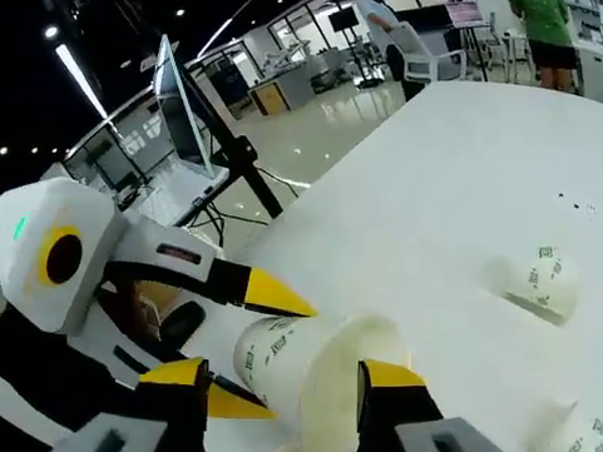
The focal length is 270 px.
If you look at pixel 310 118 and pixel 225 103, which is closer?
pixel 310 118

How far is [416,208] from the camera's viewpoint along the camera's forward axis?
38.2cm

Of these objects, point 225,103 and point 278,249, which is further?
point 225,103

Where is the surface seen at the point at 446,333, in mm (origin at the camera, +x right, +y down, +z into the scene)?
(153, 109, 226)

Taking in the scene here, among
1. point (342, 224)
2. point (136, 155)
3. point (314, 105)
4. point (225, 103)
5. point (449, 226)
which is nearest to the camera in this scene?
point (449, 226)

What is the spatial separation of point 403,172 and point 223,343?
43.0 centimetres

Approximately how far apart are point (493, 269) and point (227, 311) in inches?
15.13

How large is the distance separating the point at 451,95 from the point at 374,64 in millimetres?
3738

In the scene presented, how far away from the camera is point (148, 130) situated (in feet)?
14.893

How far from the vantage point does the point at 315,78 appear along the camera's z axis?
423.1 cm

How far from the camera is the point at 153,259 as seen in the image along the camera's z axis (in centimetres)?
13.0

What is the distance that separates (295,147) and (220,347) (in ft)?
9.265

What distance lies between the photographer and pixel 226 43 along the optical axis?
4660mm

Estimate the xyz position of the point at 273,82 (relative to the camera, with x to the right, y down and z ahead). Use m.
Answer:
(-0.415, -2.385, 3.855)

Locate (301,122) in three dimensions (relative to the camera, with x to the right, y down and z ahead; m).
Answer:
(0.018, -1.532, 3.659)

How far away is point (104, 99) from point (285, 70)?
11.862 feet

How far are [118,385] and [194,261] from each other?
0.090 metres

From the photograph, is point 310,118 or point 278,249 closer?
point 278,249

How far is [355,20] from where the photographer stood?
276.5 cm

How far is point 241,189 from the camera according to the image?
2.687 m

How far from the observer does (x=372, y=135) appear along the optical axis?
639 mm

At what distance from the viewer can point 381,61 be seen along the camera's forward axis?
3.423 metres

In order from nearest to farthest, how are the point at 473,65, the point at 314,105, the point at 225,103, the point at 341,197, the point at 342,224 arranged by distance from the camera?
the point at 342,224
the point at 341,197
the point at 473,65
the point at 314,105
the point at 225,103
